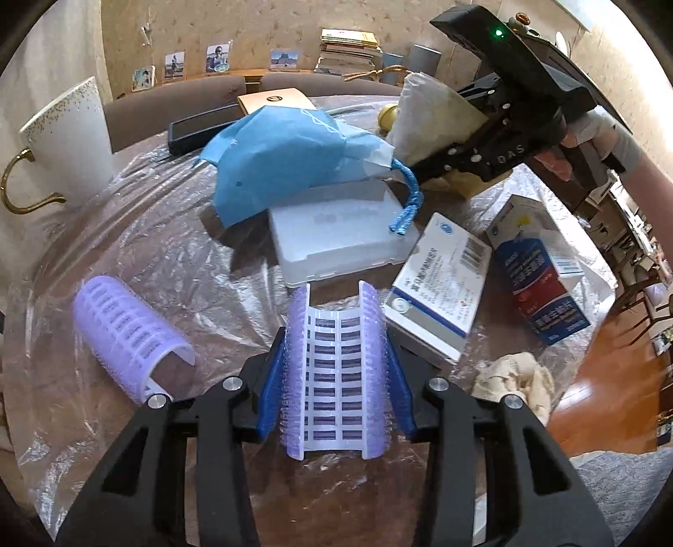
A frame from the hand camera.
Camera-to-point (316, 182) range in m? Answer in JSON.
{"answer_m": 0.144}
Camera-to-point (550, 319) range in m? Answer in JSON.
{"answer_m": 0.127}
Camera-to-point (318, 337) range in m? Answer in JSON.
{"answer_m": 0.110}
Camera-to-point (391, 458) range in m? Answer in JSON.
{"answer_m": 0.100}
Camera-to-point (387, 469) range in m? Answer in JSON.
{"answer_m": 0.096}
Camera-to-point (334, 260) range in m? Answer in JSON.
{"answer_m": 0.136}
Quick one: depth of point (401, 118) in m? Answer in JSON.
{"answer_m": 0.151}
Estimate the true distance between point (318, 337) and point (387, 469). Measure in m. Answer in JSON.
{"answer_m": 0.076}
